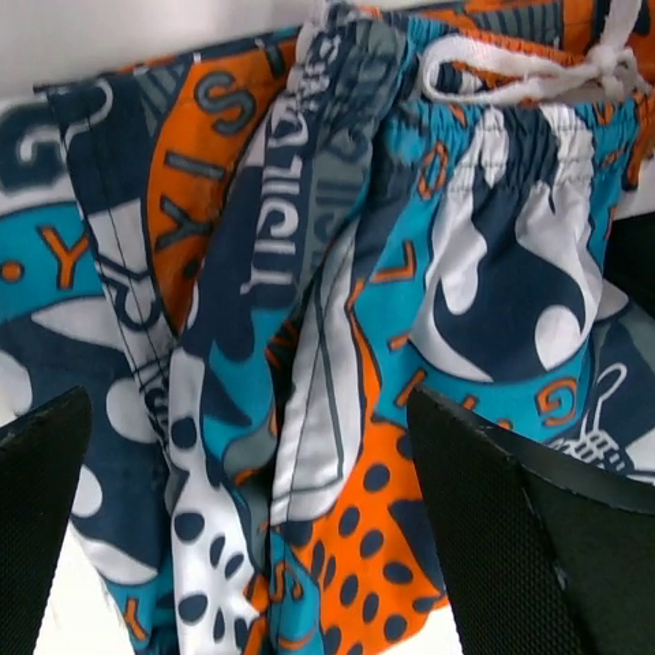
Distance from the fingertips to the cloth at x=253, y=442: 27 mm.
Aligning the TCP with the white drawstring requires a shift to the right.
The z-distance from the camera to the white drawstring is 206 mm.
